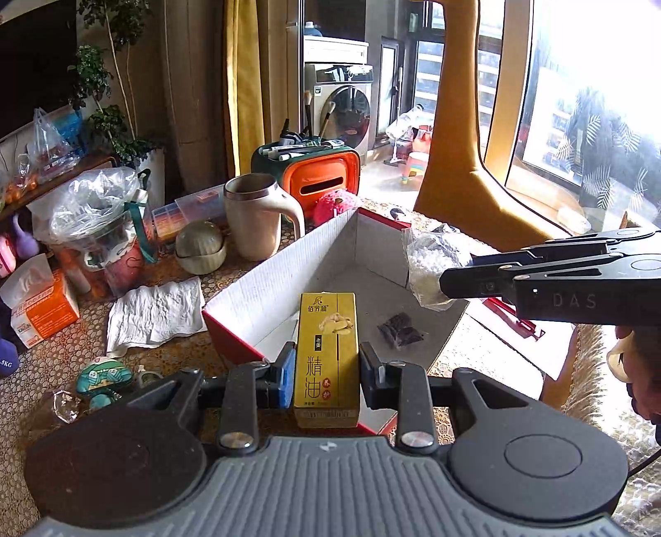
Looking at this photo, what's the depth of the red box at pixel (265, 289)? In cm, please. Answer in JSON.
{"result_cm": 36}
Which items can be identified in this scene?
The scene includes a small carton, a box, a mug, crumpled plastic bags, a tissue pack, a potted plant, a washing machine and gripper devices.
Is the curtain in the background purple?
No, it is yellow.
What depth does the camera see the spot at (479, 152) at? In cm, please. Answer in JSON.
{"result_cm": 83}
Depth to the yellow carton at pixel (327, 355), please. In cm, please. Answer in JSON.
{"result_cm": 13}
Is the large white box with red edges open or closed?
The large white box is open, with its interior exposed.
